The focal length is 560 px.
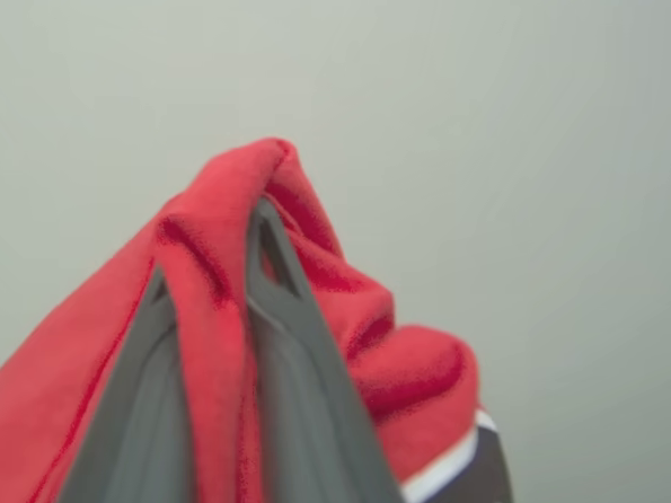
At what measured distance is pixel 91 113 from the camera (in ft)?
1.52

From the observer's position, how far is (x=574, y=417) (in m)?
0.58

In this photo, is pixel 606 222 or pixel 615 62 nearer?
pixel 615 62

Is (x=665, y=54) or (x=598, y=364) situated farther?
(x=598, y=364)

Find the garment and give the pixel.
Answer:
(217, 376)

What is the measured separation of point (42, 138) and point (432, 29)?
0.36 metres

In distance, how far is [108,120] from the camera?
1.532 feet

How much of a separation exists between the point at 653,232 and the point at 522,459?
247 mm

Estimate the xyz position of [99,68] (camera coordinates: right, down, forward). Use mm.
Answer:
(-210, -163, 451)

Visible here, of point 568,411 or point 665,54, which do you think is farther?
point 568,411

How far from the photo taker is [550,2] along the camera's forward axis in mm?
461

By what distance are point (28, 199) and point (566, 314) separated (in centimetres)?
51.2

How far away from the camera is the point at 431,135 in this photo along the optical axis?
0.49 m

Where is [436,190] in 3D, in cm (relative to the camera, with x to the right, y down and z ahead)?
(8.7, -5.4, 50.4)

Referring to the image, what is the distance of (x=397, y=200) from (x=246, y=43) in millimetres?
193

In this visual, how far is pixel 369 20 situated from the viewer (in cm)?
45.5

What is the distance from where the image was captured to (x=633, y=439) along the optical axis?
0.59 meters

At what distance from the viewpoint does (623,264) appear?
21.05 inches
